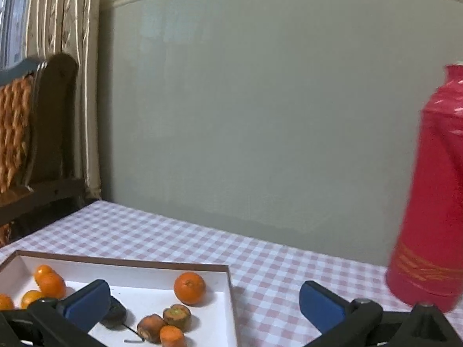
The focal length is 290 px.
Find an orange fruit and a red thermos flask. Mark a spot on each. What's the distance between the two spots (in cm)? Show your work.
Orange fruit: pixel (189, 286), depth ~ 36.4 cm
Red thermos flask: pixel (454, 197), depth ~ 28.5 cm
Offset across the image ~ 36.9 cm
Depth offset = 36.4 - 28.5 = 7.9 cm
Total distance = sqrt(offset across the image**2 + depth offset**2) = sqrt(36.9**2 + 7.9**2) = 37.7 cm
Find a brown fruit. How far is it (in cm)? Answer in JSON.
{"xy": [150, 325], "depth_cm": 30.2}
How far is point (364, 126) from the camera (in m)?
0.447
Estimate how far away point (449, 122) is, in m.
0.267
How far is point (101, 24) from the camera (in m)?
0.639
